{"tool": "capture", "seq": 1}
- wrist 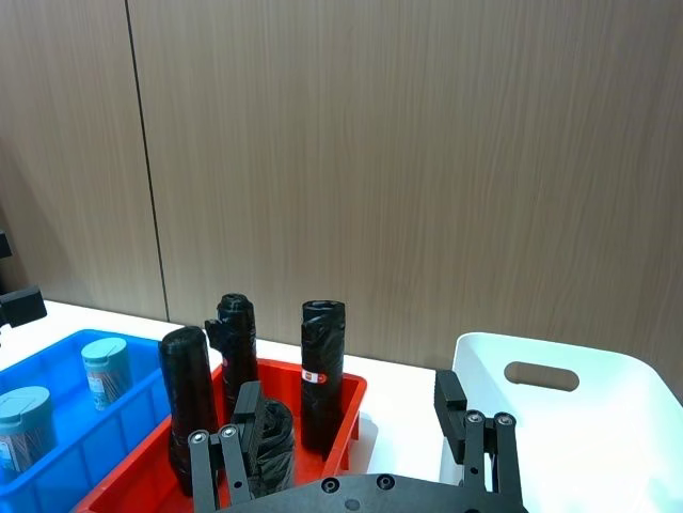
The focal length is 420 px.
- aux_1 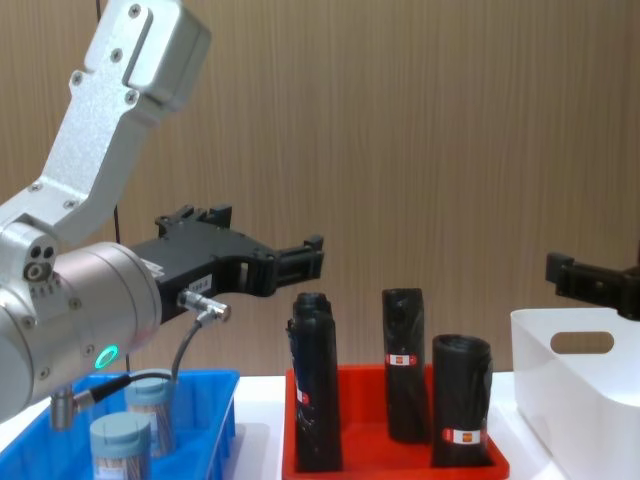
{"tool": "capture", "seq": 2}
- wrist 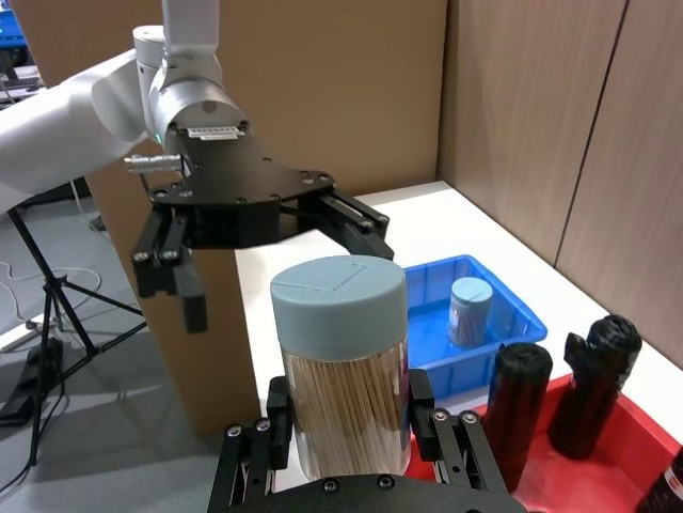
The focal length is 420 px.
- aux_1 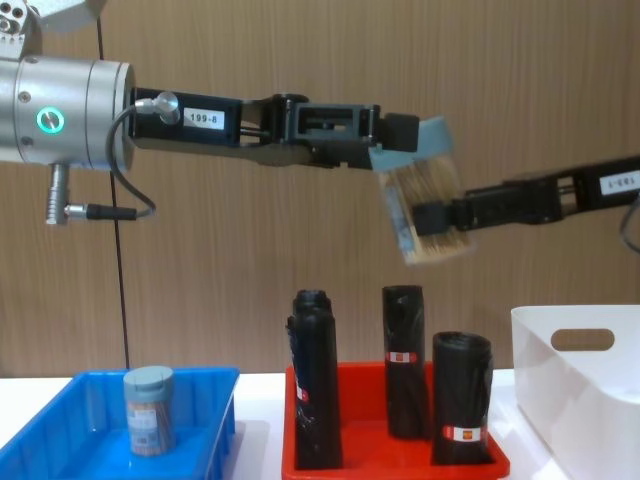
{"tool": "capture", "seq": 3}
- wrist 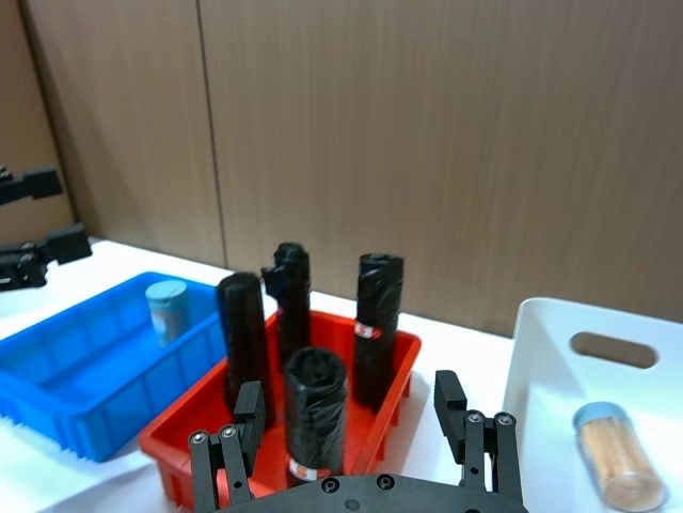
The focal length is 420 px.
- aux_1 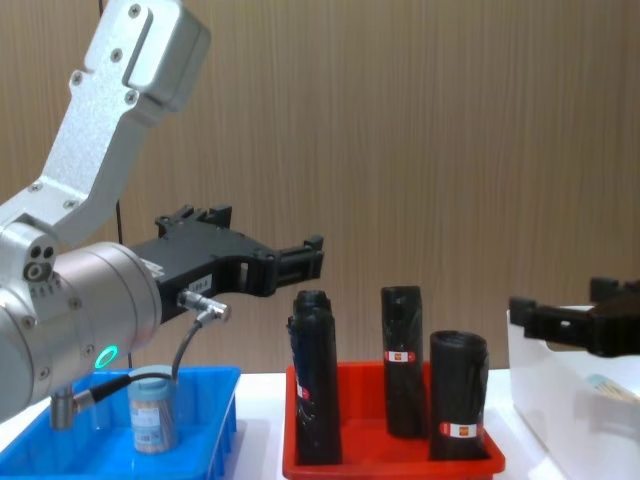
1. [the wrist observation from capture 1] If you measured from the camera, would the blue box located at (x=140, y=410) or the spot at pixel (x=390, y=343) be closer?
the blue box located at (x=140, y=410)
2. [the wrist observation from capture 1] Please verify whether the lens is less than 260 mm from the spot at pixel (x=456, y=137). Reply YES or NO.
NO
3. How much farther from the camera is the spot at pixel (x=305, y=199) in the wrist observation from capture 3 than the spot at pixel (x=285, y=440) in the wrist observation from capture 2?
512 mm
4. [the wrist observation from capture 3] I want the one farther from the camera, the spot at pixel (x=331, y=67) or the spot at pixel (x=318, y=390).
the spot at pixel (x=331, y=67)
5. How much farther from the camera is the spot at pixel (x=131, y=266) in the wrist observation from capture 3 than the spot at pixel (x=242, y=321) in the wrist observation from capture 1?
334 mm
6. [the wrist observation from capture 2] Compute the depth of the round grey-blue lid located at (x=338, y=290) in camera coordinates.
approximately 136 mm
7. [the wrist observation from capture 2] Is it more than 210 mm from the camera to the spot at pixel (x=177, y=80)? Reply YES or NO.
YES
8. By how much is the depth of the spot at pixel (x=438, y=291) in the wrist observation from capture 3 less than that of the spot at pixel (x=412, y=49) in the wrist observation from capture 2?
218 mm
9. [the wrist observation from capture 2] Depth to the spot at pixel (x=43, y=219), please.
approximately 2402 mm
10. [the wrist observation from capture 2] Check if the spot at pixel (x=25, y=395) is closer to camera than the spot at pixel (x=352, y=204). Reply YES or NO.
NO
